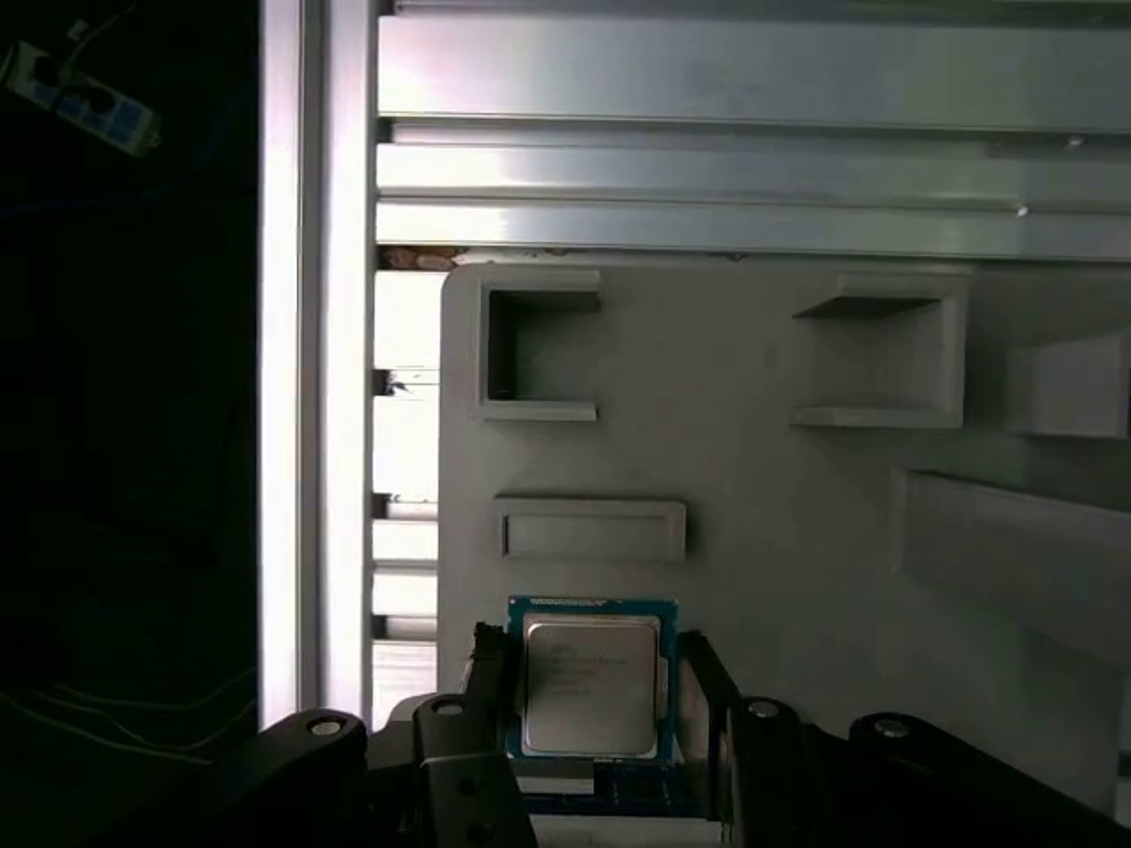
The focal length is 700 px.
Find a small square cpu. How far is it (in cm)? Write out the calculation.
Position in the image: (594, 689)
Opposite edges: (589, 756), (593, 601)
Size in pixels = sqrt((593 - 589)^2 + (756 - 601)^2) = 155 px
Physical size ≈ 3.4 cm
Depth = focal length * physical size / size in pixels = 700 * 3.4 / 155 = 15.4 cm
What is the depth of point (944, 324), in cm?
17.7
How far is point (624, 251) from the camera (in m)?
0.222
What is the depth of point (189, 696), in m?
1.087
